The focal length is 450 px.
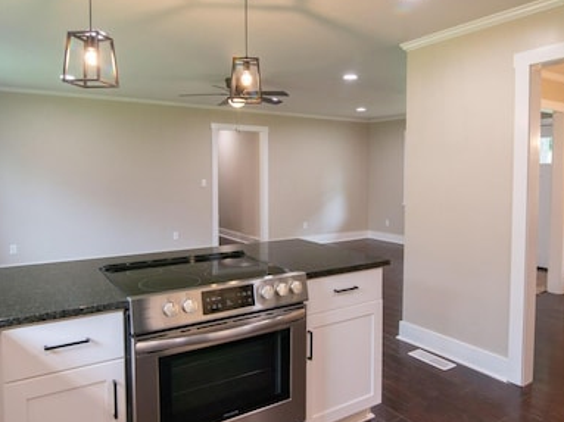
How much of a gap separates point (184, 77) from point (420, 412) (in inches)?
161

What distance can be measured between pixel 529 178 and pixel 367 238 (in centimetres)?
625

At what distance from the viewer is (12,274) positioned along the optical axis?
6.84 ft

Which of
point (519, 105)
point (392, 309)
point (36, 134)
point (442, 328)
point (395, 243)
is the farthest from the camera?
point (395, 243)

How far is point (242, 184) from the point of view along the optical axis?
8764 mm

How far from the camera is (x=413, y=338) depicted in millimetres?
3652

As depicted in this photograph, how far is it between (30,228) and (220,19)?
4381 millimetres

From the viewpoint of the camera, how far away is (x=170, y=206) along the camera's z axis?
6886 millimetres

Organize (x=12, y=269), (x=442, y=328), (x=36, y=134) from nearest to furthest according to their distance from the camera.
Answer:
(x=12, y=269)
(x=442, y=328)
(x=36, y=134)

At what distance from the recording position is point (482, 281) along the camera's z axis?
3093 millimetres

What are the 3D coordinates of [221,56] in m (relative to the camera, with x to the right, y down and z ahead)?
(-0.55, -1.42, 4.10)

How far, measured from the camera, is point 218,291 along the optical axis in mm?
1825

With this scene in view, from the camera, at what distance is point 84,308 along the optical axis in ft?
5.32

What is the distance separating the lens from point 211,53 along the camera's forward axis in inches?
158

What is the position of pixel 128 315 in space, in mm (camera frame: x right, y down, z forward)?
(-560, 383, 1686)

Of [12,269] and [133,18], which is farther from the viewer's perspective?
[133,18]

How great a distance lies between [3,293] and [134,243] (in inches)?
198

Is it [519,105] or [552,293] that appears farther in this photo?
[552,293]

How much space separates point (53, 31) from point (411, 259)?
332 centimetres

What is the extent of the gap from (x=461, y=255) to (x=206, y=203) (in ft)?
15.4

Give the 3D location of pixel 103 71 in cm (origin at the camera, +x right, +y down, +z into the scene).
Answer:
(-77, -61, 197)

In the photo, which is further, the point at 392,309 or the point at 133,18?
the point at 392,309

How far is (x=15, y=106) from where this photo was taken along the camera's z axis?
19.3ft
